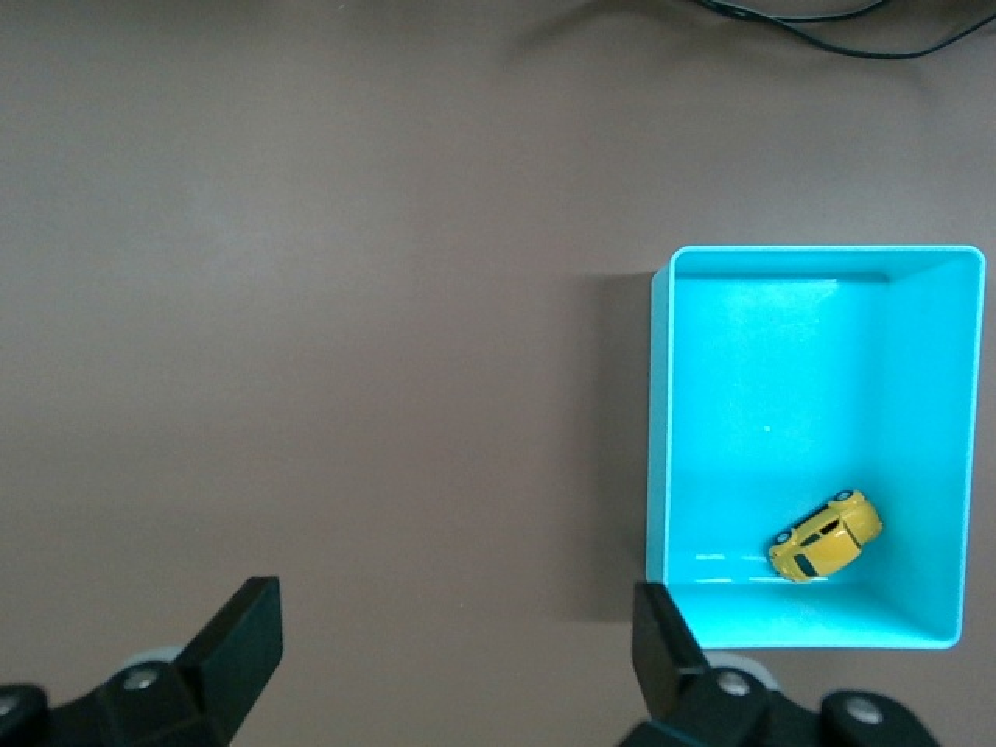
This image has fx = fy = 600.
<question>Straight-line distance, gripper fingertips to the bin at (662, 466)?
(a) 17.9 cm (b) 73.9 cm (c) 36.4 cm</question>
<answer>c</answer>
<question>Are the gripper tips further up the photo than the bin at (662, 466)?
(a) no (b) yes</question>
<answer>a</answer>
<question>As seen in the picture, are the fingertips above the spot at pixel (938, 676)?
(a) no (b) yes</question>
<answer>b</answer>
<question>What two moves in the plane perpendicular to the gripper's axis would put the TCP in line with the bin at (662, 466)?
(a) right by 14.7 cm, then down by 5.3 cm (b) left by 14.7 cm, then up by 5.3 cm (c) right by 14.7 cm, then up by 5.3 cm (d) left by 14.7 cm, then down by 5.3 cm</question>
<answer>a</answer>
